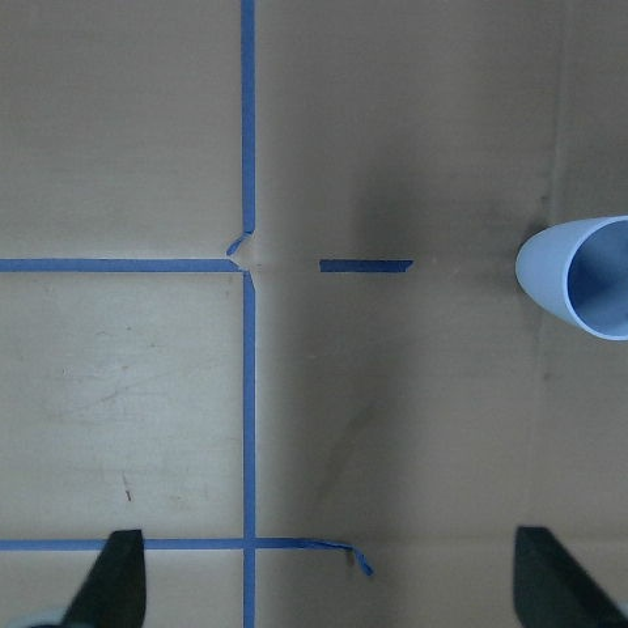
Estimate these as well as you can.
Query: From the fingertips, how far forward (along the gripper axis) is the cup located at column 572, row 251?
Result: 226 mm forward.
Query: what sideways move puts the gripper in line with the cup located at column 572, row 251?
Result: Approximately 166 mm to the right.
